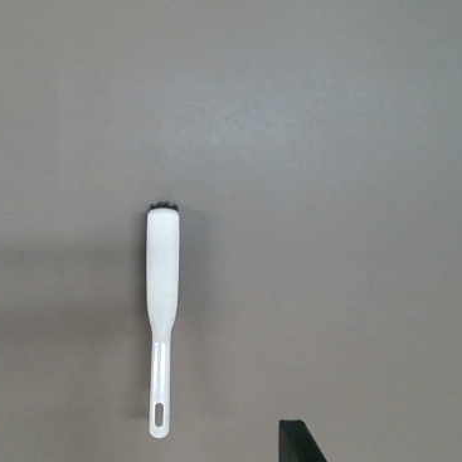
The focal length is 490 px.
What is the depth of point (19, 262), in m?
0.639
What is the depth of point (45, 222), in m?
0.630
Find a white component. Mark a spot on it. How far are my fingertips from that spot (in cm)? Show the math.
Where the fingertips would meet: pixel (136, 429), depth ≈ 16.4 cm
White component: pixel (163, 219), depth ≈ 58.3 cm
Ahead = object depth - fingertip depth = 58.3 - 16.4 = 41.9 cm
Right of the fingertips ≈ 0.5 cm
Down from the fingertips ≈ -9.9 cm
Distance = √(ahead² + right² + down²) = √(41.9² + 0.5² + (-9.9)²) = 43.1 cm
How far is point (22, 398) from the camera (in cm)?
67.2
